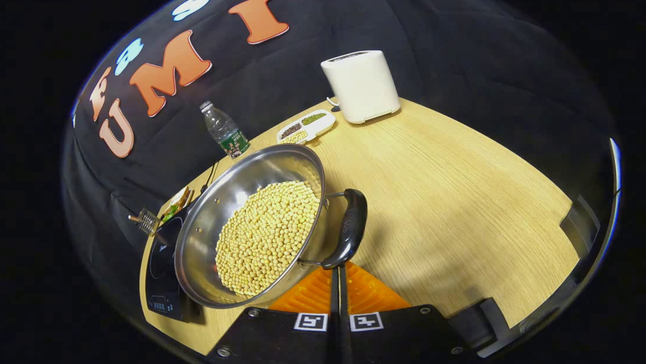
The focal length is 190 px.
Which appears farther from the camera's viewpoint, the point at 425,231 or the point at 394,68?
the point at 394,68

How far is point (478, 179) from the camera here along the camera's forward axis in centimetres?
16.2

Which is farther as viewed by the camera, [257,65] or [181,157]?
[181,157]

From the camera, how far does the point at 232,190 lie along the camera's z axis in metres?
0.31

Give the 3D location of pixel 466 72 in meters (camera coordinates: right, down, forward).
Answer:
(0.497, -0.446, 0.406)

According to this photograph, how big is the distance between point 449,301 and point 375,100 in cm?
35.5

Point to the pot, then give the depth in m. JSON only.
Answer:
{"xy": [253, 224], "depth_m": 0.261}

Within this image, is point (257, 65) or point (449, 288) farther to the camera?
point (257, 65)

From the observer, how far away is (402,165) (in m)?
0.23

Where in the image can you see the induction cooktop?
(162,259)

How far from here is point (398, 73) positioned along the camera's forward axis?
0.58 m

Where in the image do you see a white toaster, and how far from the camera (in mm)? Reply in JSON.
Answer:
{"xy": [362, 85], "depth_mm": 291}

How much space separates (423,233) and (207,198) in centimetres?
32.7

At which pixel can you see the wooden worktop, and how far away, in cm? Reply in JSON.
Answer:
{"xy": [459, 200], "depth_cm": 16.0}

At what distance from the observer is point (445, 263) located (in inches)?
4.90

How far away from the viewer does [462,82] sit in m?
0.45

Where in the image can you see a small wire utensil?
(146,221)

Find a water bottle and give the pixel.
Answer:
(225, 131)

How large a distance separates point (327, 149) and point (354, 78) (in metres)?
0.16

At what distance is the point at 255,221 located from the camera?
263 mm

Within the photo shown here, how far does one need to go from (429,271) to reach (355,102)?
0.32m

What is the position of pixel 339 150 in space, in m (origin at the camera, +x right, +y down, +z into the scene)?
(0.028, -0.063, 0.328)

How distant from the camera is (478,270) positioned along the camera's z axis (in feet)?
0.33
